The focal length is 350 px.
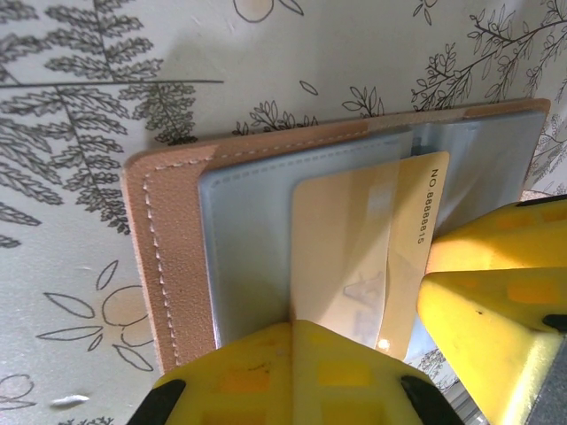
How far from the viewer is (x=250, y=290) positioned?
0.082m

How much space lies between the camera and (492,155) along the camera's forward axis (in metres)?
0.126

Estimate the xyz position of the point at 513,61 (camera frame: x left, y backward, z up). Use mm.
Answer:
(-81, -121, 54)

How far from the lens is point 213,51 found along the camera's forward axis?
0.210 feet

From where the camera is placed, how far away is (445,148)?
0.108m

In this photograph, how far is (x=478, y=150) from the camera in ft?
0.393

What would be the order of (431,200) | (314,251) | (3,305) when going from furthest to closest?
(431,200) > (314,251) > (3,305)

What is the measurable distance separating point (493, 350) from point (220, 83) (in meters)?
0.085

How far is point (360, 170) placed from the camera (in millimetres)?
88

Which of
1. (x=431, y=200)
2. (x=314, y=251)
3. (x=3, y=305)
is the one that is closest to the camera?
(x=3, y=305)

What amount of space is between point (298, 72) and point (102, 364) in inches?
3.04

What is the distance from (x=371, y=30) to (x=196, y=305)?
77 millimetres

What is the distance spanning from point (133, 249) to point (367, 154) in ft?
0.193

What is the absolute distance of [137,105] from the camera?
2.38 inches

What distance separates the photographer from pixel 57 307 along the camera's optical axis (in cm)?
6.5

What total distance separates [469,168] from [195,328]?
0.104m

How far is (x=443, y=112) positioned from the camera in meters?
0.106

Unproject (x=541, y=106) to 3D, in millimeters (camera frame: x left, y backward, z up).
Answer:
(-106, -142, 44)

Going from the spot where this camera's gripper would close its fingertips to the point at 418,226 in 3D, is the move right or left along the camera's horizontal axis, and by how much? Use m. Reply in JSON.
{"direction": "right", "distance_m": 0.041}

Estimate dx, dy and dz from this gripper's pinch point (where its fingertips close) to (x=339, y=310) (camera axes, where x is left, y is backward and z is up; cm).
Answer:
(-1.4, -1.0, 0.5)

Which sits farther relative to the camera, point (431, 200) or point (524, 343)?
point (431, 200)

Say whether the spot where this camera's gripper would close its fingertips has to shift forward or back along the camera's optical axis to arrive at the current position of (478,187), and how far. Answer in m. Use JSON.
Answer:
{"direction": "forward", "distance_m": 0.035}

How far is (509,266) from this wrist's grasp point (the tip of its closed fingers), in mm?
74

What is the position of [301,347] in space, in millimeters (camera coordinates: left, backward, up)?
(-3, -75, -29)

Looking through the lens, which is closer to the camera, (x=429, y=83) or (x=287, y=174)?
(x=287, y=174)

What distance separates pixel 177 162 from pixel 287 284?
0.041 m
